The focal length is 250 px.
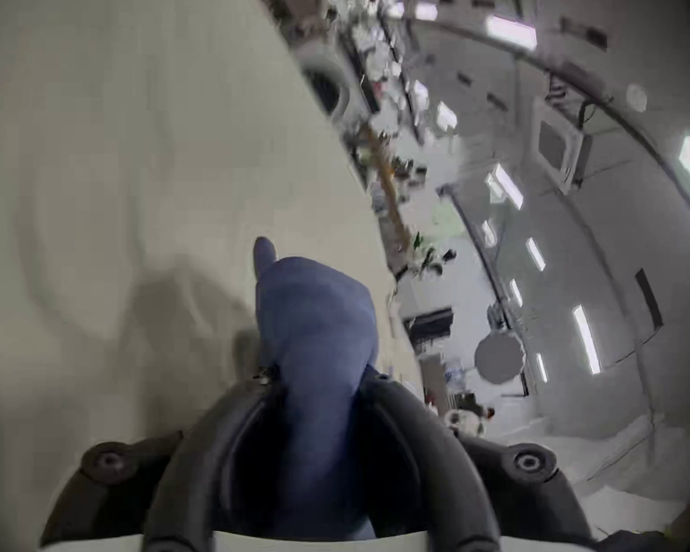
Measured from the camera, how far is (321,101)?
1.28 metres

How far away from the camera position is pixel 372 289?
0.74 m

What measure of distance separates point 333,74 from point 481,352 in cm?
383.0

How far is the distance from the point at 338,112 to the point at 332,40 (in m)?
0.47

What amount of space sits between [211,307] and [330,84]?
153.2cm

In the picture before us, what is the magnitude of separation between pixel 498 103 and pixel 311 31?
812.7 centimetres

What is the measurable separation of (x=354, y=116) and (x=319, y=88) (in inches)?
11.16

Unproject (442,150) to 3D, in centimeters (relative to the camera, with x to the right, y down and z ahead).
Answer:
(285.3, -348.0, 628.2)

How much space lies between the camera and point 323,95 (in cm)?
125.0

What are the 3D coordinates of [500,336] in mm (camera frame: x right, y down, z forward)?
(2353, 937, 3337)

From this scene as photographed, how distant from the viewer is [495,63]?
4.66 metres

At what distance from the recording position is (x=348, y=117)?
4.501 ft

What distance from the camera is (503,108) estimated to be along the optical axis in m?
5.71

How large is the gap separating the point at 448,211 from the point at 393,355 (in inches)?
221.65

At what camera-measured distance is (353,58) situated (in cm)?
103.3

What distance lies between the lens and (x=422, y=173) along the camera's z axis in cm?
444.1

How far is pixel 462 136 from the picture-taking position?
621.6cm

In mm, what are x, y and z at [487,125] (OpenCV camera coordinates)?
(4462, -4373, 5990)
